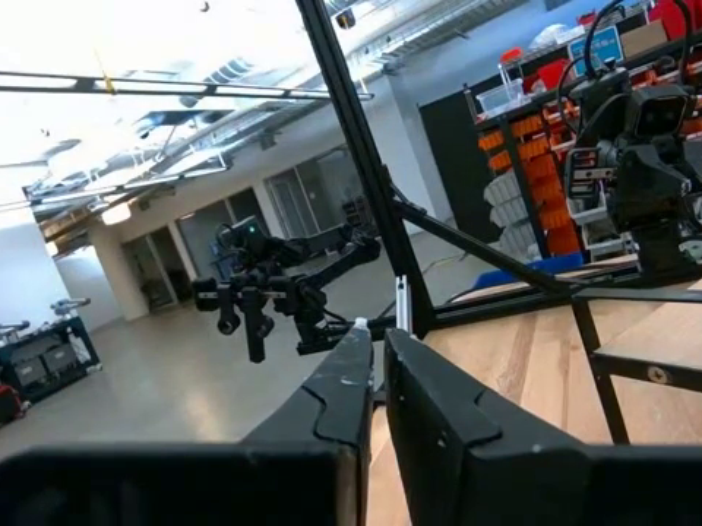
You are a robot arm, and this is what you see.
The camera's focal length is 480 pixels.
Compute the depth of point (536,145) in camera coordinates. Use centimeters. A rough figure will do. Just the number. 270
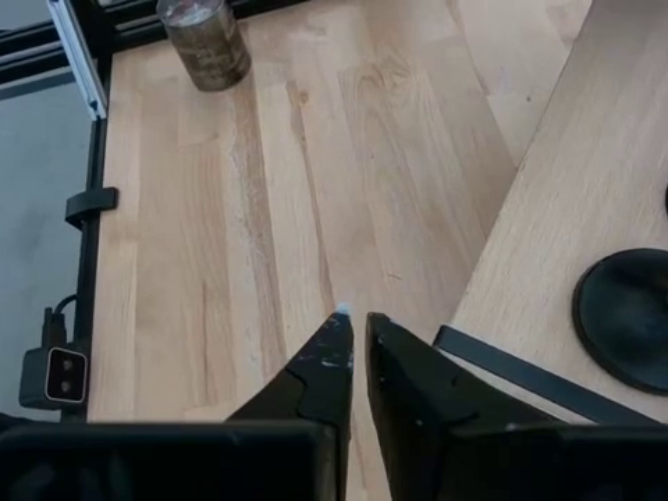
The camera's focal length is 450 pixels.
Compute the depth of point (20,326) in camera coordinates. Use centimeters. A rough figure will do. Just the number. 139
